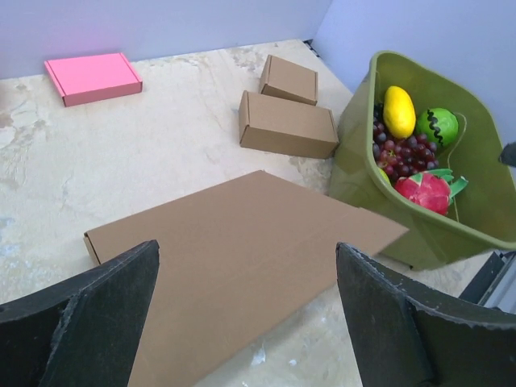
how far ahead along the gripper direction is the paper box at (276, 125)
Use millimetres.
approx. 390 millimetres
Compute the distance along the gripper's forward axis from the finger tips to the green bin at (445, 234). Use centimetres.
approx. 16.6 centimetres
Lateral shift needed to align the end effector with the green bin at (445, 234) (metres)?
0.262 metres right
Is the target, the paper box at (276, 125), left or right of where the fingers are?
right
